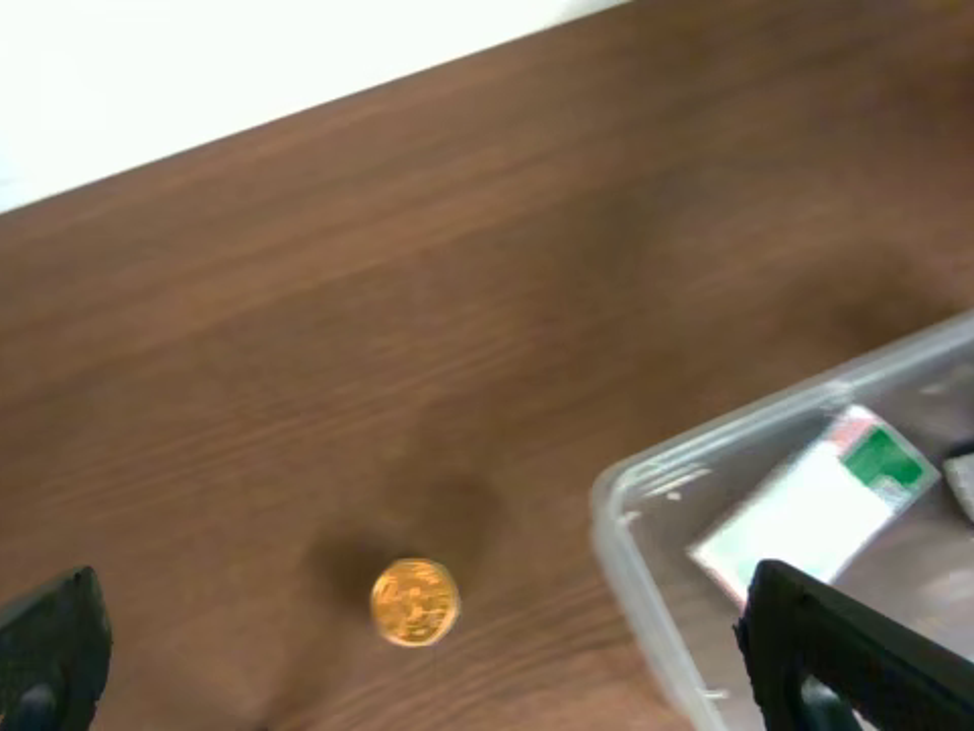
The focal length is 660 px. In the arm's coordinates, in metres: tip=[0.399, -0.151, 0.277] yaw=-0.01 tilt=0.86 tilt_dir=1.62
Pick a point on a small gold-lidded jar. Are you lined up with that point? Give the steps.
Small gold-lidded jar: at (414, 591)
Spot straight below the gripper: (464, 634)
Gap right in the image ~ -0.022 m
Gap up in the image ~ 0.018 m
Image right, in the arm's axes = (cos(yaw), sin(yaw)) = (cos(-0.01), sin(-0.01)) = (1.000, -0.010)
Image up, in the arm's axes = (-sin(yaw), cos(yaw)) = (0.010, 1.000)
Move = gap right * image right + gap up * image up = -0.022 * (1.000, -0.010) + 0.018 * (0.010, 1.000) = (-0.022, 0.018) m
Goal = tip + move = (0.399, -0.151) + (-0.022, 0.018) = (0.377, -0.133) m
Length of the move = sqrt((-0.022)**2 + 0.018**2) = 0.028 m
Lined up (within 0.02 m)? 0.028 >= 0.02, so no
